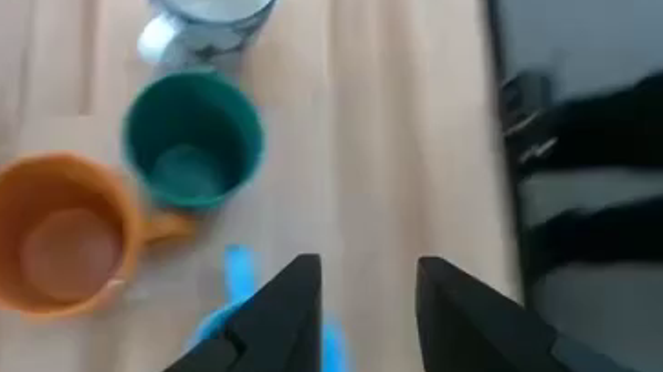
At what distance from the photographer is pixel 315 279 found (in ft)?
0.312

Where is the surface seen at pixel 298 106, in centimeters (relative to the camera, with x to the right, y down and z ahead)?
(-2.6, -6.2, 45.8)

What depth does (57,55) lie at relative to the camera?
41.7cm

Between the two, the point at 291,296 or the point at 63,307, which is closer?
the point at 291,296

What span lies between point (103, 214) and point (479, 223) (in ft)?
0.930

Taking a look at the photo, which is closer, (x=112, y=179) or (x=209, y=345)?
(x=209, y=345)

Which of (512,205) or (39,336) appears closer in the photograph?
(39,336)

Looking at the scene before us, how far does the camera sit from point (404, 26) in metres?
0.500

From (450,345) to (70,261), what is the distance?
13.86 inches

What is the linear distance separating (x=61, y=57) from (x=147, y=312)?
0.633 ft

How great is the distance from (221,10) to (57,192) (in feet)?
0.490

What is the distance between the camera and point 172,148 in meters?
0.423

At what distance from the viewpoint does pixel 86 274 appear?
0.384 metres

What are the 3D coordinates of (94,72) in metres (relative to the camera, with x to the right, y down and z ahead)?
(-0.172, -0.083, 0.422)

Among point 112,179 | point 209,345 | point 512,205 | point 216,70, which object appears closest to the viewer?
point 209,345

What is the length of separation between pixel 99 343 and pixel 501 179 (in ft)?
1.079

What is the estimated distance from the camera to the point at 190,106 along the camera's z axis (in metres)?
0.368

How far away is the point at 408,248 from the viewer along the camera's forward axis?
455mm

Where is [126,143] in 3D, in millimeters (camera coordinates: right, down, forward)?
(-111, -23, 317)

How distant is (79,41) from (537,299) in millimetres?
408

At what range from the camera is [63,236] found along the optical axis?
1.264 feet

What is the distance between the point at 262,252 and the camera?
0.425 metres

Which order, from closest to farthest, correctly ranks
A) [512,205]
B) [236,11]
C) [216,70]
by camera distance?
1. [236,11]
2. [216,70]
3. [512,205]
